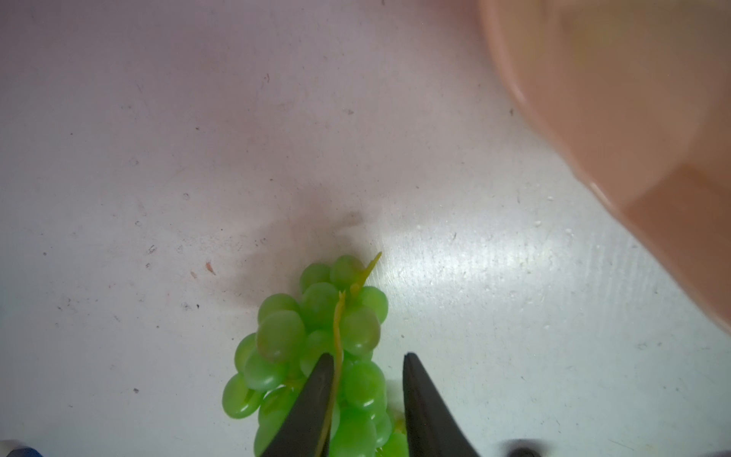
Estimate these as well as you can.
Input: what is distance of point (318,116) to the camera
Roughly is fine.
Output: Somewhere near 12 cm.
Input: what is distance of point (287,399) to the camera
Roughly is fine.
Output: Estimated at 11 cm.
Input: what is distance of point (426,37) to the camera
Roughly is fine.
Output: 10 cm or so.
